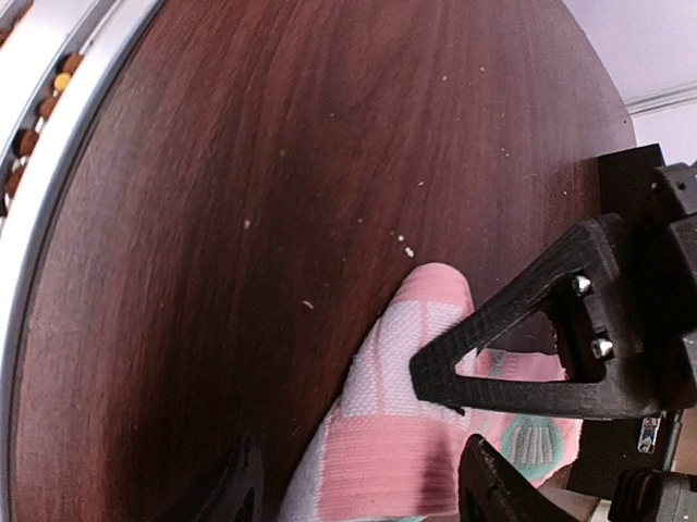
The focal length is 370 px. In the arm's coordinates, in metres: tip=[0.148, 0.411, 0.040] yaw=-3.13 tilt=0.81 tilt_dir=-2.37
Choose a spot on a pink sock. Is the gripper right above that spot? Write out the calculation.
Pink sock: at (381, 459)
Going straight down, the gripper lands at: (340, 445)
Offset right in the picture ≈ 0.008 m
Offset up in the picture ≈ -0.003 m
Picture right, in the arm's axes = (cos(yaw), sin(yaw)) = (cos(-3.13), sin(-3.13)) = (-1.000, -0.012)
Picture up, in the arm's axes = (-sin(yaw), cos(yaw)) = (0.012, -1.000)
Move = offset right · picture right + offset up · picture up = 0.008 · (-1.000, -0.012) + (-0.003) · (0.012, -1.000) = (-0.008, 0.003) m
Target = tip + move = (0.148, 0.411) + (-0.008, 0.003) = (0.140, 0.414) m
Distance to move = √((-0.008)² + 0.003²) = 0.009 m
Lined up (within 0.02 m)? 0.009 < 0.02, so yes
